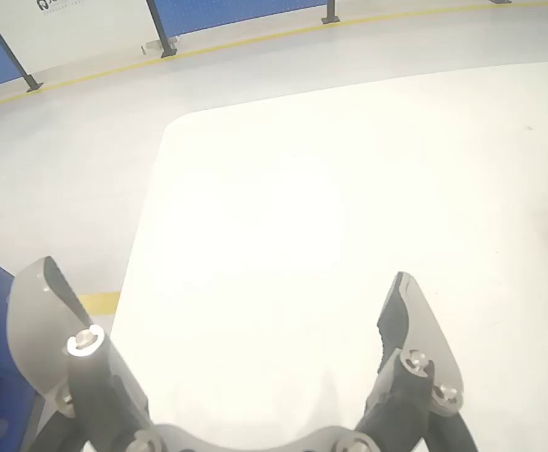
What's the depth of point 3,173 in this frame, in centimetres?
Depth: 202cm.

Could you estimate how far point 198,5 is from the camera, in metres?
It's 2.63m away.

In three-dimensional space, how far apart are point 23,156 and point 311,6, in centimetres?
Around 266cm.

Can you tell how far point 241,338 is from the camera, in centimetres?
I'd say 25cm.

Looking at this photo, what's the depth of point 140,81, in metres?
Approximately 2.63m.

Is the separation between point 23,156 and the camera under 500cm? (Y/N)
Y.

